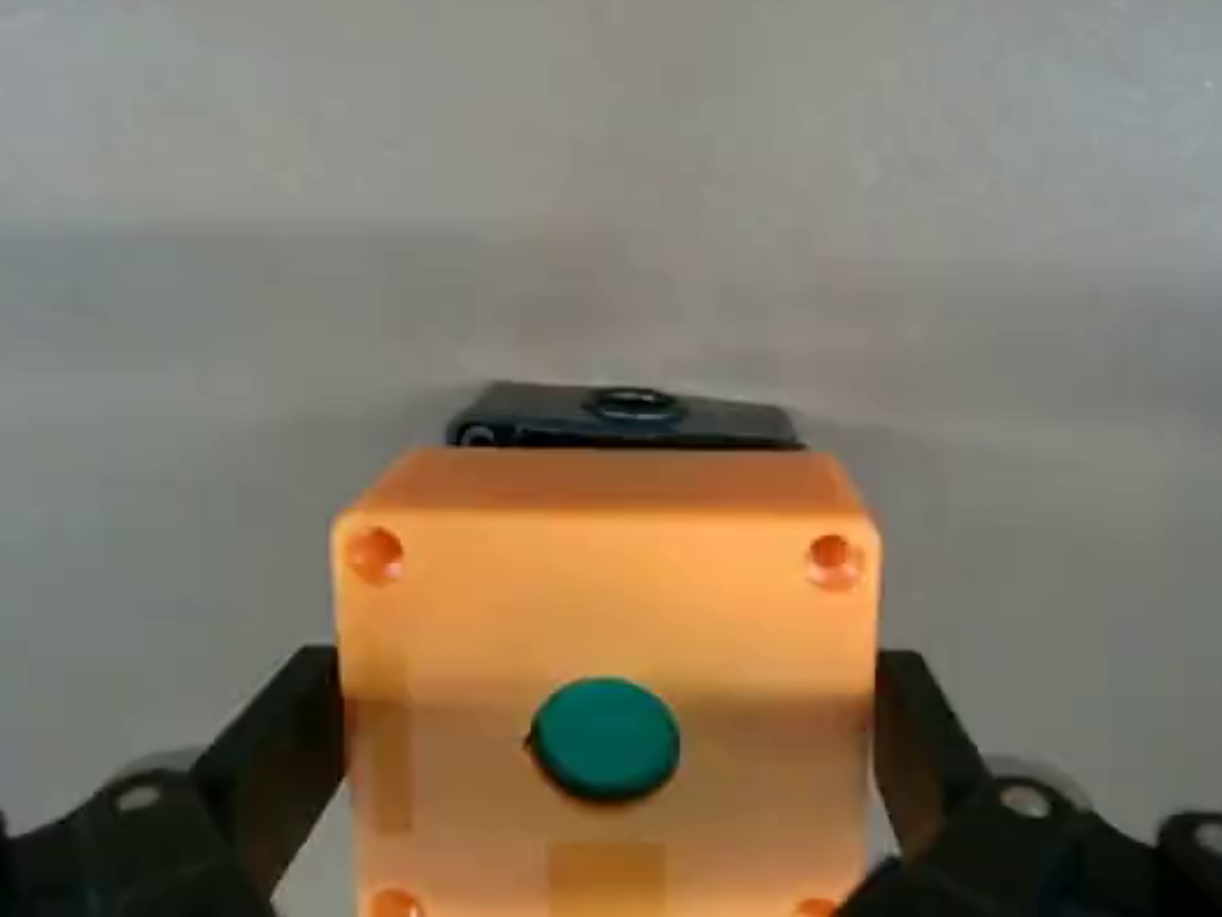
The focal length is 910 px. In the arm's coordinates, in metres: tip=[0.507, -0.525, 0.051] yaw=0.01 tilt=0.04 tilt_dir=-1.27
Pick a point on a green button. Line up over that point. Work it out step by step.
Green button: pixel (608, 738)
Going straight down, the gripper lands at: (617, 664)
Error right in the image ≈ 0.000 m
Error up in the image ≈ 0.002 m
Image right, in the arm's axes = (cos(yaw), sin(yaw)) = (cos(0.01), sin(0.01)) = (1.000, 0.010)
Image up, in the arm's axes = (-sin(yaw), cos(yaw)) = (-0.010, 1.000)
Move = error right × image right + error up × image up = 0.000 × (1.000, 0.010) + 0.002 × (-0.010, 1.000) = (0.000, 0.002) m
Goal = tip + move = (0.507, -0.525) + (0.000, 0.002) = (0.507, -0.523) m
Distance to move = √(0.000² + 0.002²) = 0.002 m
Lined up to begin with (within 0.02 m)? 0.002 < 0.02, so yes
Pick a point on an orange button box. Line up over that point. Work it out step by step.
Orange button box: pixel (604, 545)
Going straight down, the gripper lands at: (617, 664)
Error right in the image ≈ 0.000 m
Error up in the image ≈ 0.030 m
Image right, in the arm's axes = (cos(yaw), sin(yaw)) = (cos(0.01), sin(0.01)) = (1.000, 0.010)
Image up, in the arm's axes = (-sin(yaw), cos(yaw)) = (-0.010, 1.000)
Move = error right × image right + error up × image up = 0.000 × (1.000, 0.010) + 0.030 × (-0.010, 1.000) = (0.000, 0.030) m
Goal = tip + move = (0.507, -0.525) + (0.000, 0.030) = (0.507, -0.495) m
Distance to move = √(0.000² + 0.030²) = 0.030 m
Lined up to begin with (within 0.02 m)? 0.030 ≥ 0.02, so no
